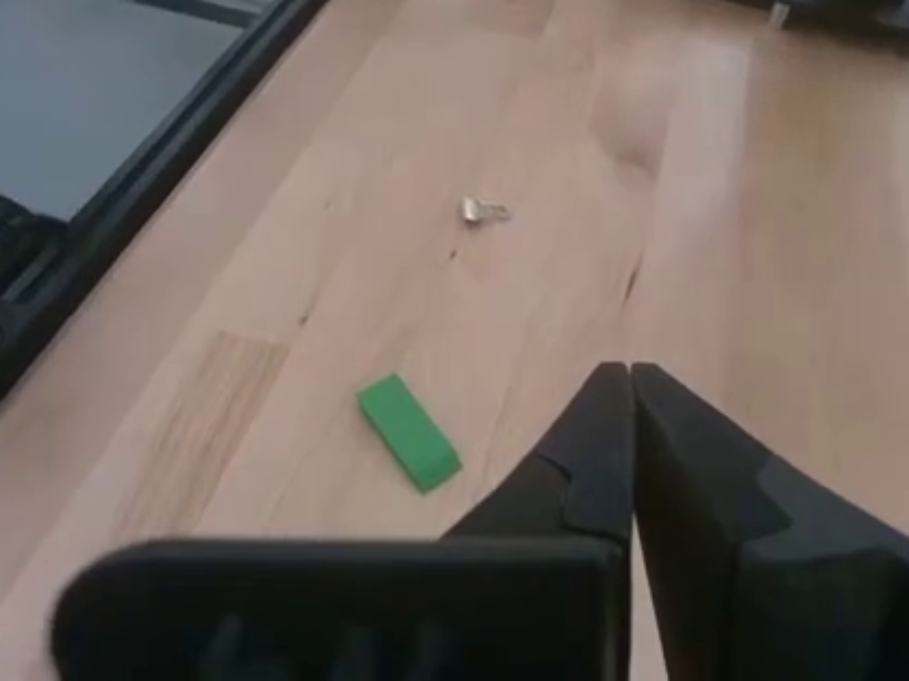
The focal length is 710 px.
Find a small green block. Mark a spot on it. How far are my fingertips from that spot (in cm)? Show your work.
Where the fingertips would meet: pixel (632, 403), depth ≈ 10.9 cm
Small green block: pixel (405, 431), depth ≈ 28.1 cm
Ahead = object depth - fingertip depth = 28.1 - 10.9 = 17.2 cm
Right of the fingertips ≈ -7.3 cm
Down from the fingertips ≈ 4.1 cm
Distance = √(ahead² + right² + down²) = √(17.2² + (-7.3)² + 4.1²) = 19.1 cm
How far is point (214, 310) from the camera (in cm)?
31.0
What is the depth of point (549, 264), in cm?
34.8
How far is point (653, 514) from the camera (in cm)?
8.7
